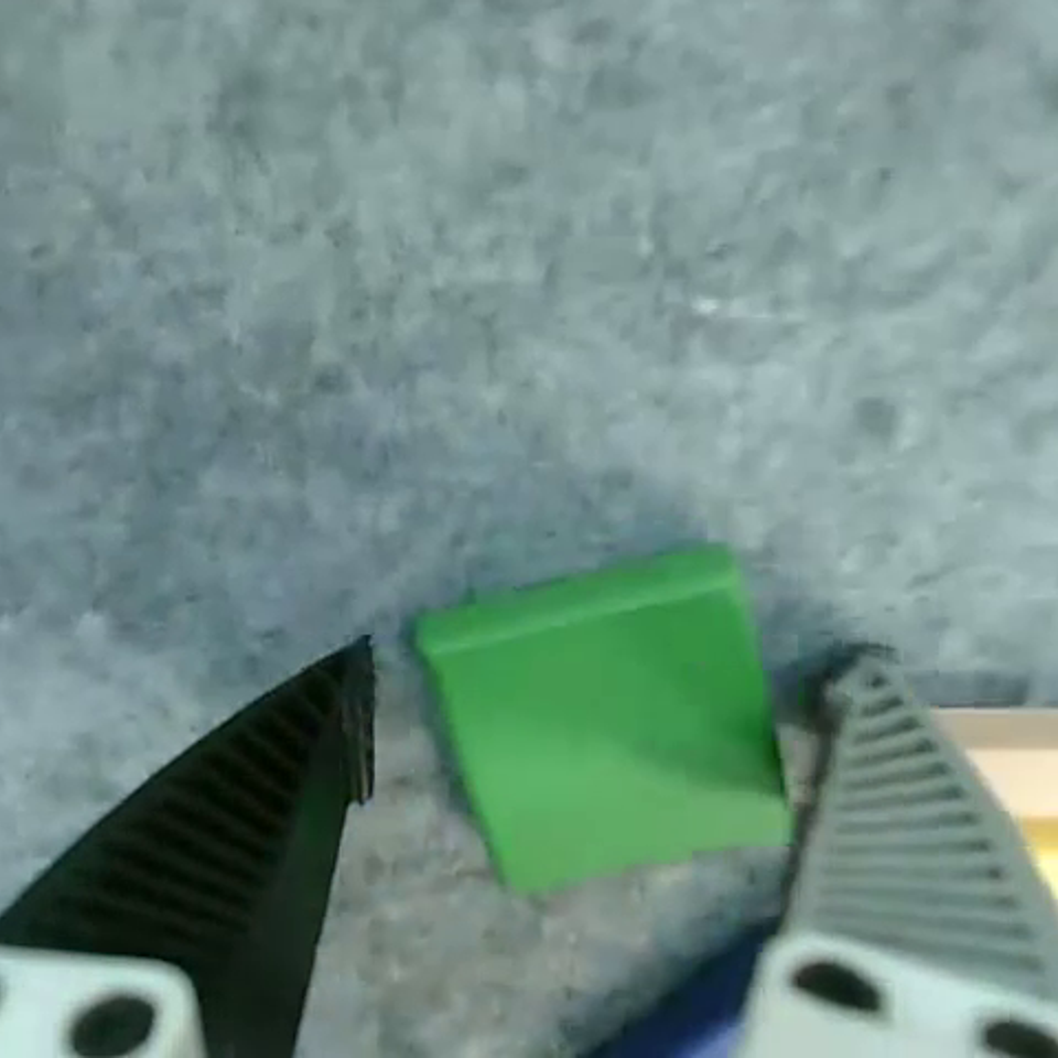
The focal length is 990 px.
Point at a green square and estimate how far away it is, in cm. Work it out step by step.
Position in the image: (602, 695)
Edge pixels: (458, 764), (767, 688)
Size in pixels = √((767 − 458)² + (764 − 688)²) = 318 px
Actual size ≈ 3.3 cm
Depth = focal length × actual size ÷ size in pixels = 990 × 3.3 ÷ 318 = 10.3 cm
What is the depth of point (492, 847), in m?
0.113
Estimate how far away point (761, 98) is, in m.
0.090
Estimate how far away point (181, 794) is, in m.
0.098
